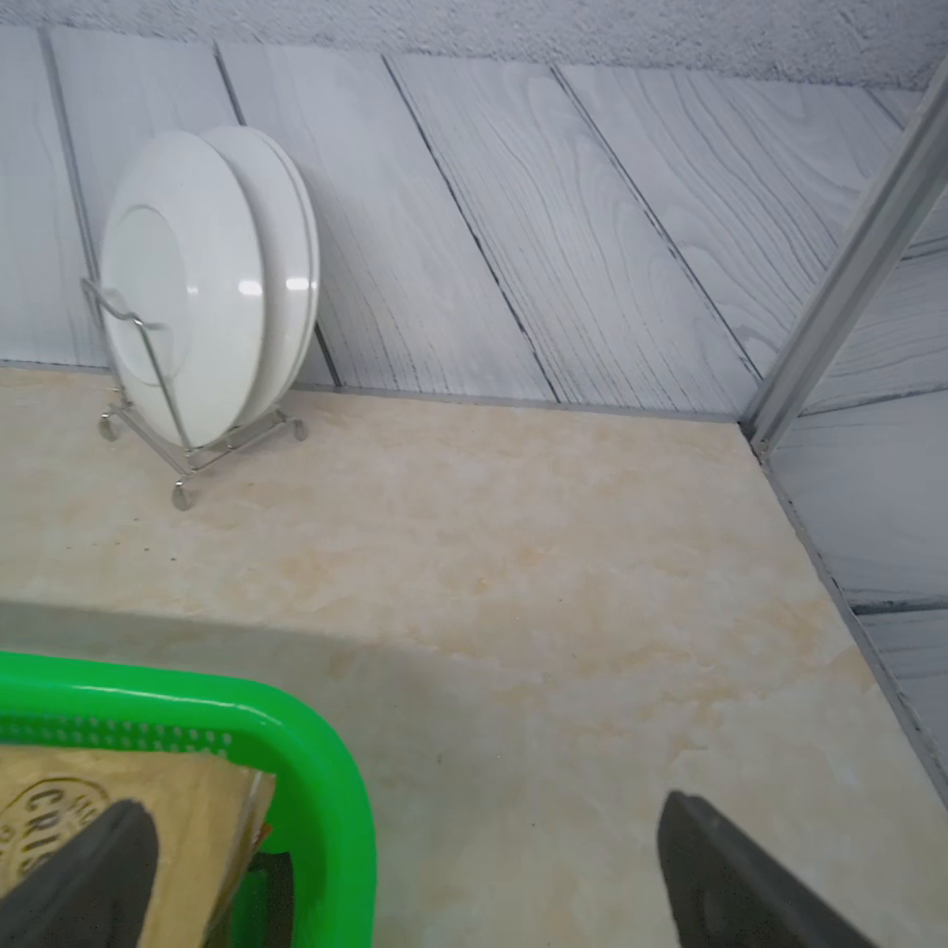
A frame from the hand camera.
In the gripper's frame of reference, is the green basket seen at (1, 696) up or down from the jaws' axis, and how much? 77 millimeters down
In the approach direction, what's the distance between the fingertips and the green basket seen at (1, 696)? roughly 101 millimeters
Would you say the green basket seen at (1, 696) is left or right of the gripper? left
